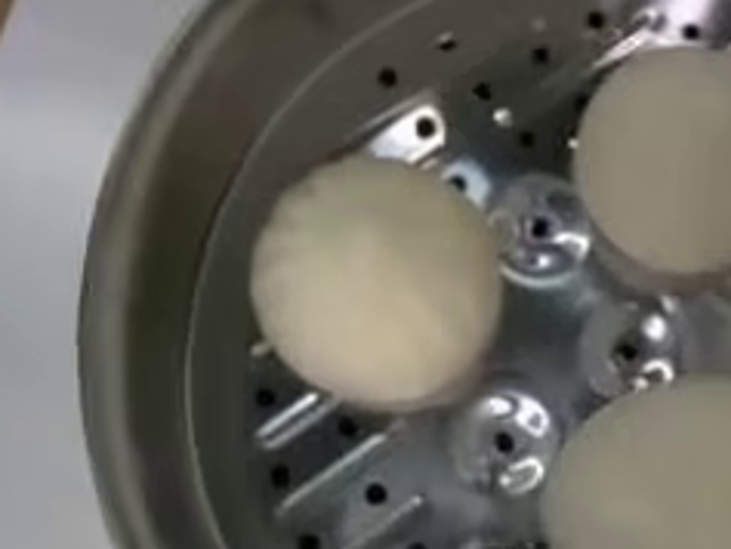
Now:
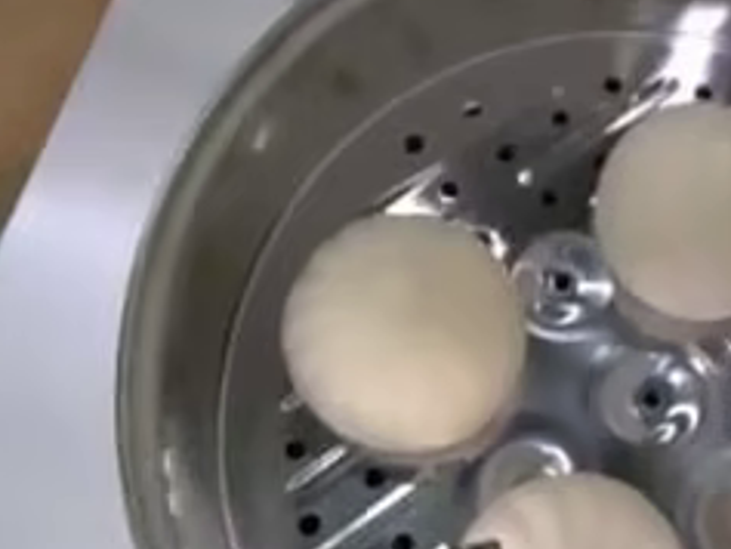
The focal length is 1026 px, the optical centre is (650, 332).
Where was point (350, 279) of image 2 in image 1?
[319, 228]
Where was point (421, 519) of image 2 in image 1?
[394, 469]
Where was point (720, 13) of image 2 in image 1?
out of view
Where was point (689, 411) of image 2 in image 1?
[664, 368]
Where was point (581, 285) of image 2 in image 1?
[559, 233]
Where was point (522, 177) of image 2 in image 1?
[500, 116]
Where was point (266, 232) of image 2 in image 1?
[233, 171]
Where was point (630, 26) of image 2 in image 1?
out of view
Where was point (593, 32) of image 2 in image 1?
out of view
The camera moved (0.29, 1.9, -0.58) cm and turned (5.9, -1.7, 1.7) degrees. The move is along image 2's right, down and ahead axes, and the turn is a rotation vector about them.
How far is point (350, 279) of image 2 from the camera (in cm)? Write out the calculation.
In image 1: (319, 228)
Lens distortion: small
Without the rotation = (319, 228) rotated by (-5.9, 1.7, -1.7) degrees = (352, 344)
Shift in y = 344 − 279 = 65 px
Pixels from centre = 344 − 332 = 12 px
Depth = (focal length × move down − pixels from centre × move ahead) ÷ shift = (1026 × 1.9 − 12 × (-0.58)) ÷ 65 = (1949.4 − (-6.96)) ÷ 65 = 1956.36 ÷ 65 = 30.1 cm
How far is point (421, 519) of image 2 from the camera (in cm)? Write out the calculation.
In image 1: (394, 469)
Lens distortion: small
Without the rotation = (394, 469) rotated by (-5.9, 1.7, -1.7) degrees = (427, 584)
Shift in y = 584 − 519 = 65 px
Pixels from centre = 584 − 332 = 252 px
Depth = (focal length × move down − pixels from centre × move ahead) ÷ shift = (1026 × 1.9 − 252 × (-0.58)) ÷ 65 = (1949.4 − (-146.16)) ÷ 65 = 2095.56 ÷ 65 = 32.2 cm
